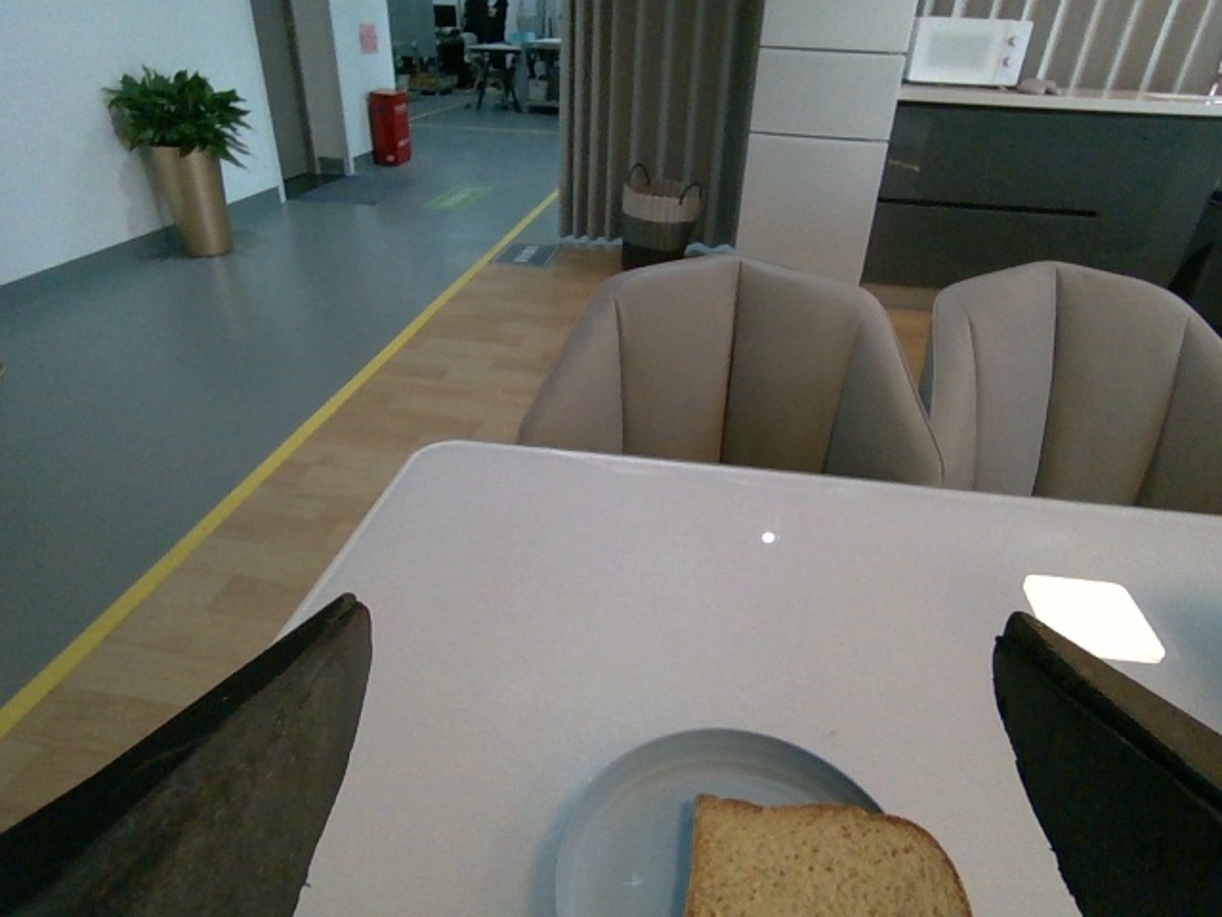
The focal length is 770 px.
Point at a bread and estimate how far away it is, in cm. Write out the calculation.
Position in the image: (825, 866)
Edges: (692, 855), (948, 855)
Apparent span = 948 - 692 = 256 px
Physical span: about 13.3 cm
Depth = focal length * physical span / apparent span = 770 * 13.3 / 256 = 40.0 cm
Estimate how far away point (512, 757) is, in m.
0.50
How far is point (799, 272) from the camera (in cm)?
85.4
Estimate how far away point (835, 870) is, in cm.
39.5
